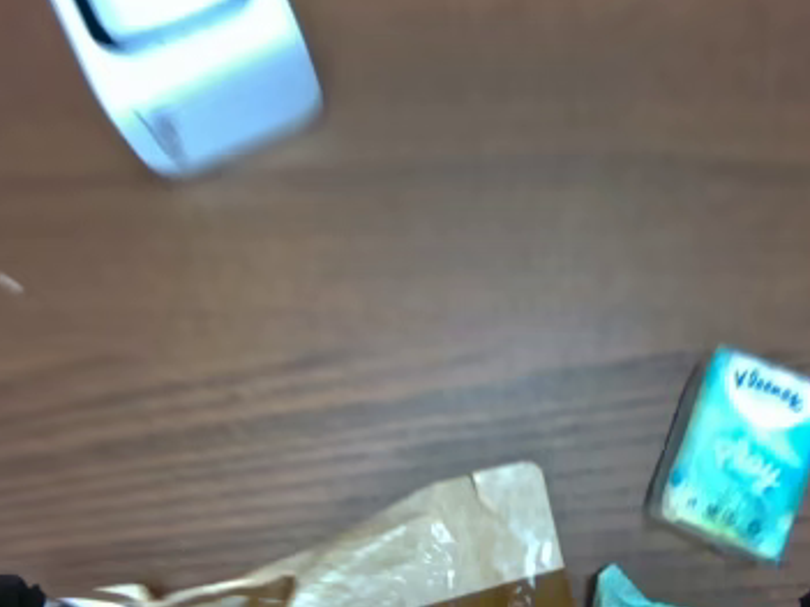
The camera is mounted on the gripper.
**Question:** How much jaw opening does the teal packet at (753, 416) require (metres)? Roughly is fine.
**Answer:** 0.05

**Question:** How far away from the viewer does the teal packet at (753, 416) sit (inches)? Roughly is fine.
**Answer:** 12

